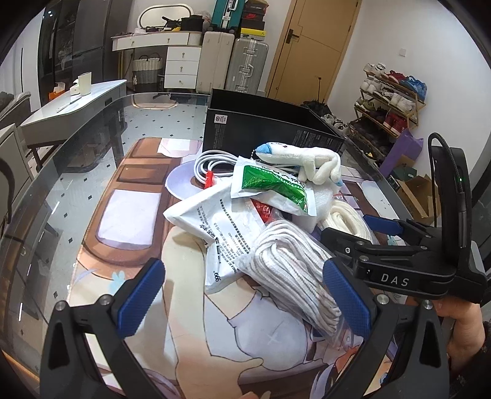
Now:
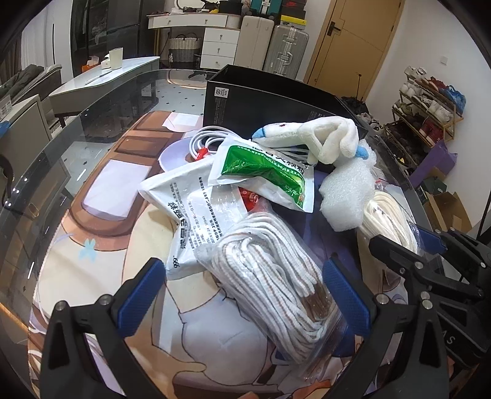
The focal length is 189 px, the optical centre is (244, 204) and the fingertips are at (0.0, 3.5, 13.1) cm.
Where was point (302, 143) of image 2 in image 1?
[302, 165]
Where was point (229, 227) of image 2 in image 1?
[254, 238]
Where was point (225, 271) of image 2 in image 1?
[263, 273]
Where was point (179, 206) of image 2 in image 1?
[207, 227]
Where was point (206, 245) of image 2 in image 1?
[239, 257]
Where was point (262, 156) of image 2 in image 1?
[271, 174]
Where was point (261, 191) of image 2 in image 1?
[273, 202]
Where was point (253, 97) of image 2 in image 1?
[251, 122]
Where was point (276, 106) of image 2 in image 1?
[271, 128]
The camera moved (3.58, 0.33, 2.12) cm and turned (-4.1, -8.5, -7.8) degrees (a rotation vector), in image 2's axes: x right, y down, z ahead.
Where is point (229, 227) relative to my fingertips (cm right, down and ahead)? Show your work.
In image 1: (254, 238)
Lens distortion: small
With the camera's turn undone = (254, 238) rotated by (4.1, 8.5, 7.8) degrees = (278, 228)
Disparity in x = 278 - 229 = 49 px
Pixels from centre = 278 - 244 = 34 px
Depth = (focal length × move right - pixels from centre × move ahead) / disparity = (189 × 3.58 - 34 × 2.12) / 49 = (676.62 - 72.08) / 49 = 604.54 / 49 = 12.3 cm
Right of the camera = (x - centre x) × depth / focal length = (229 - 244) × 12.3 / 189 = -1.0 cm
Down from the camera = (y - centre y) × depth / focal length = (227 - 204) × 12.3 / 189 = 1.5 cm
From the fingertips = (right, down, depth) - fingertips = (-1.0, 1.5, 12.3) - (0.0, 3.5, 13.1) = (-1.0, -2.0, -0.8) cm
Between the fingers? no
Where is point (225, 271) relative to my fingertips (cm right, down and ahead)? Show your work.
In image 1: (263, 273)
Lens distortion: small
With the camera's turn undone = (263, 273) rotated by (4.1, 8.5, 7.8) degrees = (282, 263)
Disparity in x = 282 - 225 = 57 px
Pixels from centre = 282 - 244 = 38 px
Depth = (focal length × move right - pixels from centre × move ahead) / disparity = (189 × 3.58 - 38 × 2.12) / 57 = (676.62 - 80.56) / 57 = 596.06 / 57 = 10.5 cm
Right of the camera ≈ -1.1 cm
Down from the camera ≈ 3.9 cm
From the fingertips = (right, down, depth) - fingertips = (-1.1, 3.9, 10.5) - (0.0, 3.5, 13.1) = (-1.1, 0.4, -2.6) cm
Between the fingers? maybe
